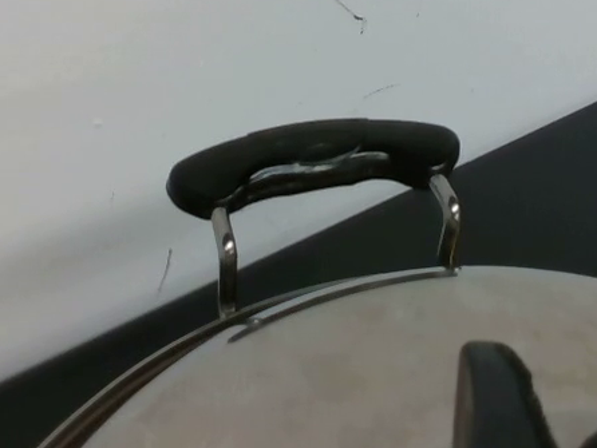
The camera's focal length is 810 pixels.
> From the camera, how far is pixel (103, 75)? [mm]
341
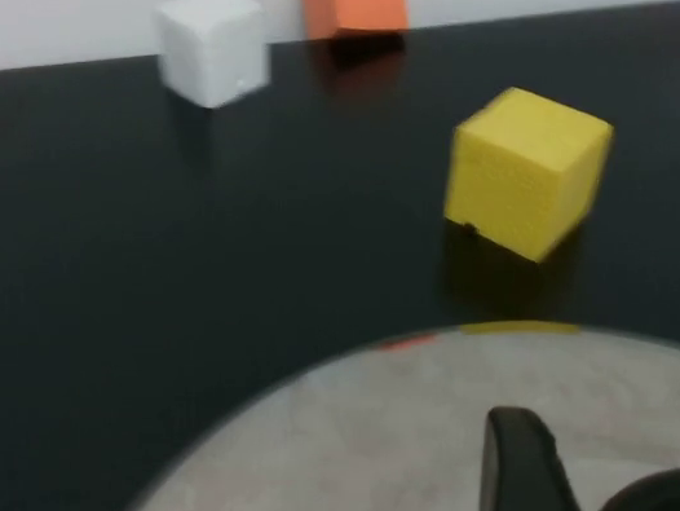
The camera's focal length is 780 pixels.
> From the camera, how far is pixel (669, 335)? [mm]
235
